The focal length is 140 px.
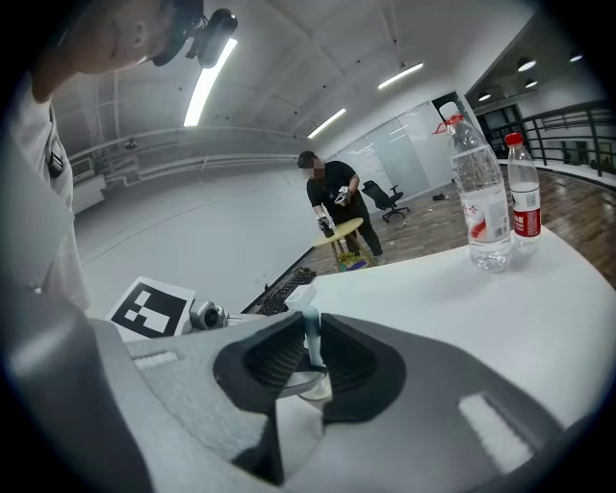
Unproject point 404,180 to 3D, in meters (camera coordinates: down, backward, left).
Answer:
(-1.923, -3.857, -2.851)

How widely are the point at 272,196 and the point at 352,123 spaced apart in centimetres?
347.5

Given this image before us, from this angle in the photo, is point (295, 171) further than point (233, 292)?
Yes

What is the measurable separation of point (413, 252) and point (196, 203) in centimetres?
366.2

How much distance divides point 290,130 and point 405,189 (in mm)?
3998

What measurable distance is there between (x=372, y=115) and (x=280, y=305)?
5.397 meters

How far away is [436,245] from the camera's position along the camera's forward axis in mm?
1490

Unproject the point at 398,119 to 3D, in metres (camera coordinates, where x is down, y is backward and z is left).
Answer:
(-3.596, -3.120, -2.533)

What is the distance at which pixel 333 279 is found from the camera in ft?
1.646

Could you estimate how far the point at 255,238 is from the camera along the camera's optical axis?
3.072m

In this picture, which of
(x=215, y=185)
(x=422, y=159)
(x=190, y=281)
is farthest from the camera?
(x=422, y=159)

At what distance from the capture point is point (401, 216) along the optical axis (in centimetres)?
303.1

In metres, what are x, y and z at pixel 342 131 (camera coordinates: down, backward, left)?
(-3.668, -4.064, -0.984)

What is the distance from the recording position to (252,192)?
3.305m

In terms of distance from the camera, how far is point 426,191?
363.7 cm

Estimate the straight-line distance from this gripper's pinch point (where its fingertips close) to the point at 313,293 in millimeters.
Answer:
379

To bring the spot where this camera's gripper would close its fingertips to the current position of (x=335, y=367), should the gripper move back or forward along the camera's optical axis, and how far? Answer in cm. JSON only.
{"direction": "back", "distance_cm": 3.0}

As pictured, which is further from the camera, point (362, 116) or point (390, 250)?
point (362, 116)

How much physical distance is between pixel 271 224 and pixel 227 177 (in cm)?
152.8

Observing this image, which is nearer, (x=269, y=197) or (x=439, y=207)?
(x=439, y=207)

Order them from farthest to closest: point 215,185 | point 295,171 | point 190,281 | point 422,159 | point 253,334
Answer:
point 295,171
point 422,159
point 215,185
point 190,281
point 253,334

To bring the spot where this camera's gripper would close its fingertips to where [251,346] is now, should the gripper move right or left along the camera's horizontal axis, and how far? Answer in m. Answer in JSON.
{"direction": "left", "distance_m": 0.022}

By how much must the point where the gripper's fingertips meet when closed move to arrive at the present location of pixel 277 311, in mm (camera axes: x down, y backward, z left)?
(173, -340, 107)

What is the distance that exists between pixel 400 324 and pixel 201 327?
29.4cm

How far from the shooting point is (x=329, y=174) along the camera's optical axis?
1.363 metres

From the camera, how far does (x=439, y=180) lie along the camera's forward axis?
3.317m

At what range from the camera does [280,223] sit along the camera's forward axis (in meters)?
3.685
